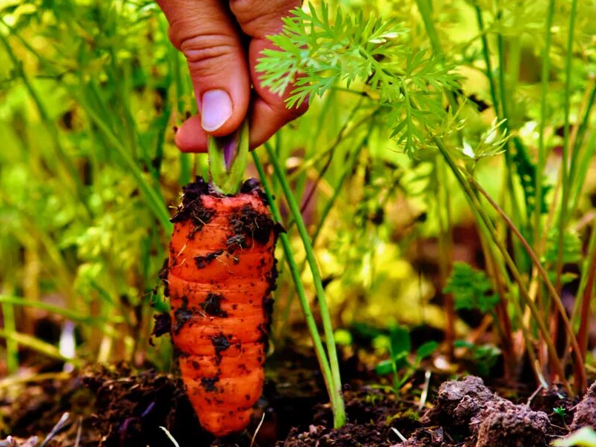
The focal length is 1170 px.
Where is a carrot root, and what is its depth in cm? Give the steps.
Location: (221, 301)
Edges: (221, 194), (221, 434)
Apparent size = 434 - 194 = 240 px
True size ≈ 10.1 cm
Depth = focal length · true size / apparent size = 1170 · 10.1 / 240 = 49.2 cm
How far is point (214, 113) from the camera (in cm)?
45.9
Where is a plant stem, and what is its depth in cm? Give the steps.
Location: (300, 288)
Edges: (267, 147), (342, 425)
Apparent size = √((342 - 267)² + (425 - 147)²) = 288 px
True size ≈ 11.9 cm
Depth = focal length · true size / apparent size = 1170 · 11.9 / 288 = 48.3 cm
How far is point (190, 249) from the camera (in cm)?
48.2
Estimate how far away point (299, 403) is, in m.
0.53
